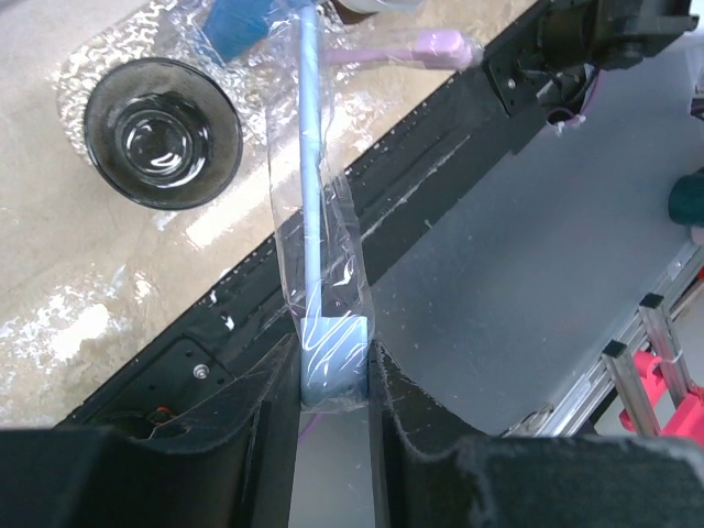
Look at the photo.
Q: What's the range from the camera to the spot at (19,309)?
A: about 12.4 inches
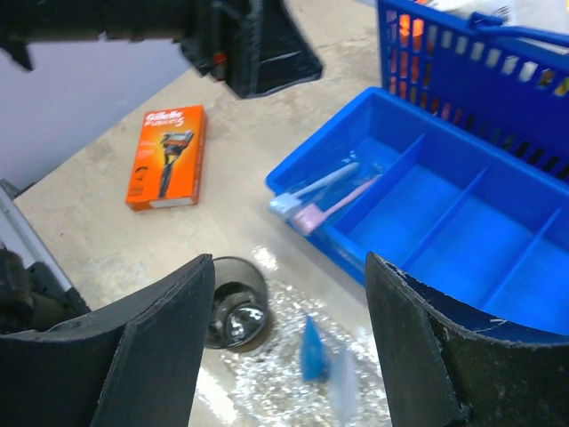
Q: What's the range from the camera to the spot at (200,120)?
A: about 21.6 inches
